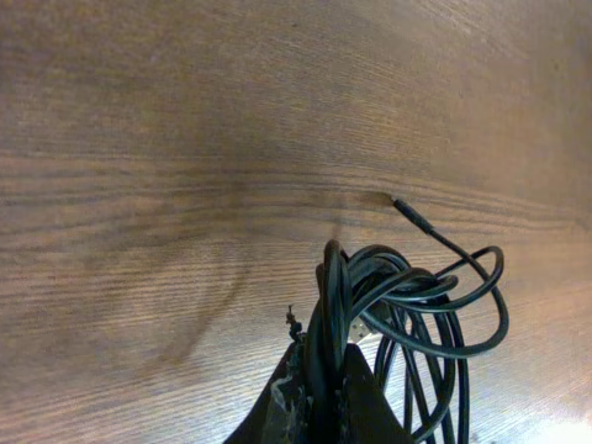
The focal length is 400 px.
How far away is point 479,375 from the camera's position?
31.4 centimetres

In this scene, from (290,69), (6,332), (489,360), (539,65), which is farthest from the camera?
(539,65)

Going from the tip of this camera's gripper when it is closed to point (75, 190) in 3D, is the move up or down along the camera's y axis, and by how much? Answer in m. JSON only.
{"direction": "up", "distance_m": 0.046}

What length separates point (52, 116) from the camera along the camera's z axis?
15.8cm

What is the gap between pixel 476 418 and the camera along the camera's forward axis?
31.0cm

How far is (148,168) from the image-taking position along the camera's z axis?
0.578ft

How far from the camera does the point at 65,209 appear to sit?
6.24 inches

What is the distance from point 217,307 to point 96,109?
98mm

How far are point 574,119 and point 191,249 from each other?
1.634 feet

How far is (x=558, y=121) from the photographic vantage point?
1.414 feet

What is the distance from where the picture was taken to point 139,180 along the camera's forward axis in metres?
0.174

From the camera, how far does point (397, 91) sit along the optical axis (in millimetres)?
272

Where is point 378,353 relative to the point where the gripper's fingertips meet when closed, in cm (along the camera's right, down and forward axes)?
(4.1, 4.4, 13.9)

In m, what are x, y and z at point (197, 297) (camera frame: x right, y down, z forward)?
(-0.044, 0.034, 0.186)

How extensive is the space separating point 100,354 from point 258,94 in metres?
0.138

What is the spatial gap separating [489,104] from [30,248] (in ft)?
1.142

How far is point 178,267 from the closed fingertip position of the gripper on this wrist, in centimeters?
10.6

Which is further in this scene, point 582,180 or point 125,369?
point 582,180

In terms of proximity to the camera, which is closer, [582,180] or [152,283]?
[152,283]

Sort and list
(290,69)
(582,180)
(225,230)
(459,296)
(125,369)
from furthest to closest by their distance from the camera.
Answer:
(582,180) > (459,296) > (290,69) > (225,230) > (125,369)

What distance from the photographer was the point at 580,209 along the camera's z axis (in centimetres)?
45.9

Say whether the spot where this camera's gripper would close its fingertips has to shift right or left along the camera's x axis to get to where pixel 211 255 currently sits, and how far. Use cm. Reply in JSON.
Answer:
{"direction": "left", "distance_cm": 4.7}

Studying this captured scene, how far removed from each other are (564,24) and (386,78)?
14.15 inches

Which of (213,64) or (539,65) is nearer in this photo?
(213,64)

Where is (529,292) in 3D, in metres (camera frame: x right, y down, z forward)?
(0.229, 0.070, 0.372)

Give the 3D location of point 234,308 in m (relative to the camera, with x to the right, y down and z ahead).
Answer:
(-0.029, 0.042, 0.196)

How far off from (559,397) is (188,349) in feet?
1.376
